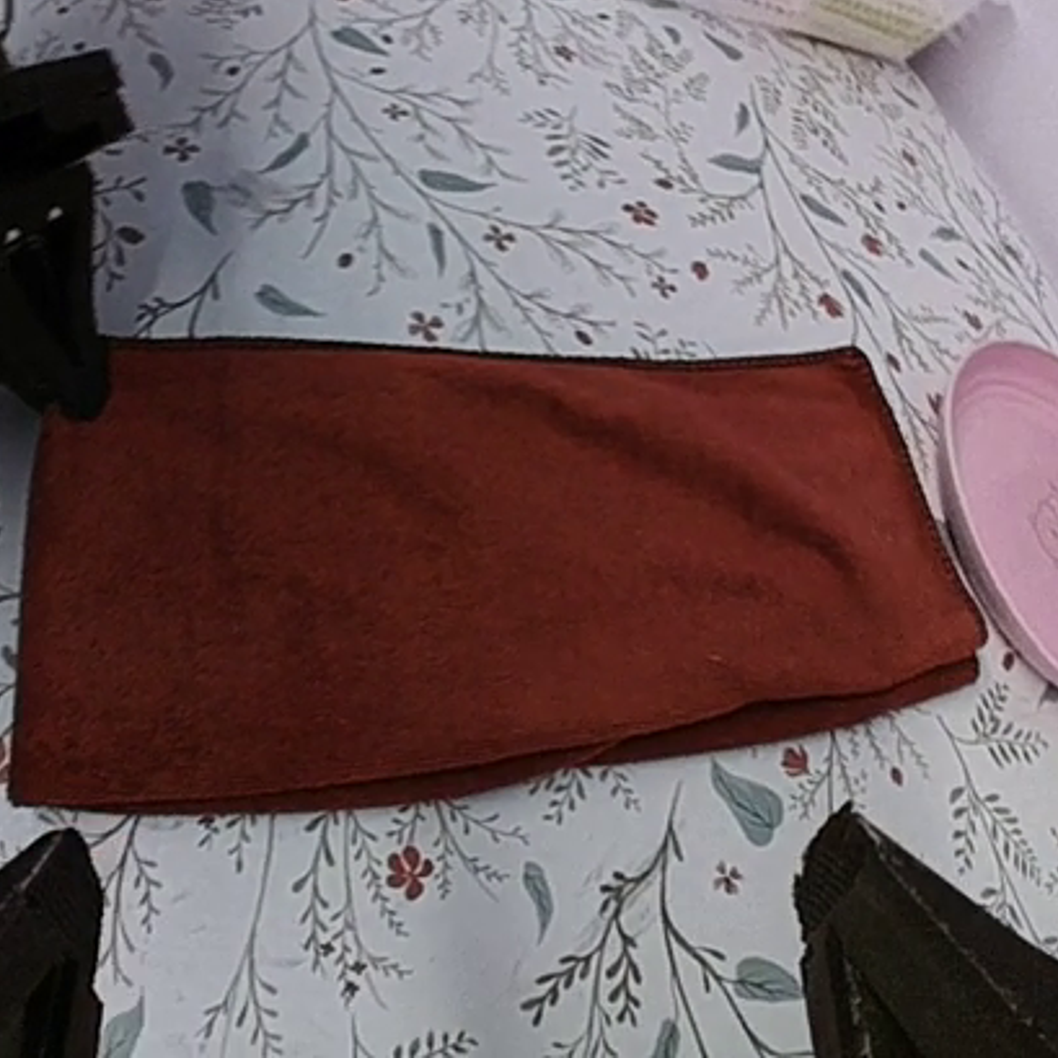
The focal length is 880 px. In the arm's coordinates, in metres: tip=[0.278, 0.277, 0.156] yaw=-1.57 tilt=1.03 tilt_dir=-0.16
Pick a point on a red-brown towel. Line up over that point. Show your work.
Red-brown towel: pixel (329, 578)
Spot straight below the gripper: (317, 911)
Gap right in the image ≈ 0.000 m
Gap up in the image ≈ 0.096 m
Image right, in the arm's axes = (cos(yaw), sin(yaw)) = (cos(-1.57), sin(-1.57)) = (0.001, -1.000)
Image up, in the arm's axes = (-sin(yaw), cos(yaw)) = (1.000, 0.001)
Move = gap right * image right + gap up * image up = 0.000 * (0.001, -1.000) + 0.096 * (1.000, 0.001) = (0.096, 0.000) m
New position = tip + move = (0.278, 0.277) + (0.096, 0.000) = (0.374, 0.277) m
Length of the move = sqrt(0.096^2 + 0.000^2) = 0.096 m
Lined up before moving (within 0.02 m)? 0.096 >= 0.02, so no
